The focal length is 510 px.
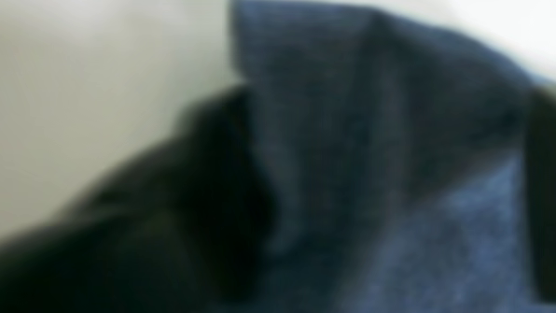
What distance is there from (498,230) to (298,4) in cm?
6.9

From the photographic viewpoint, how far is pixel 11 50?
0.121 m

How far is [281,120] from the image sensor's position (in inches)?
4.36

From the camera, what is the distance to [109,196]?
0.082m

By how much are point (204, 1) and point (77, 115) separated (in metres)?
0.036

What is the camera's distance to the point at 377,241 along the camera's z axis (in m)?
0.110

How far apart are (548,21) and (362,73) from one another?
0.183ft

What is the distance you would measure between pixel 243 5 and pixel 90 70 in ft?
0.114

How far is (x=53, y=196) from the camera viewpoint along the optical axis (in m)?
0.119

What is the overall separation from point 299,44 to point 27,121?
0.188ft

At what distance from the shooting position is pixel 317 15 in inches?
4.53

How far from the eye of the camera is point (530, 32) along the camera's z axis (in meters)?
0.121

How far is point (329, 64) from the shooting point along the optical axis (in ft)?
0.366

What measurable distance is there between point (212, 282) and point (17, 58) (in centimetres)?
6.4

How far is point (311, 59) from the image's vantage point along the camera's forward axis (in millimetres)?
112

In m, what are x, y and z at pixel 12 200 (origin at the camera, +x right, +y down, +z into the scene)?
(-0.051, 0.009, 0.119)

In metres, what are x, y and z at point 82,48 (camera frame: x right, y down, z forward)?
(-0.039, -0.023, 0.121)

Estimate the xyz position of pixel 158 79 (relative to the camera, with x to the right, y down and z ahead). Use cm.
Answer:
(-2.5, -1.7, 12.0)
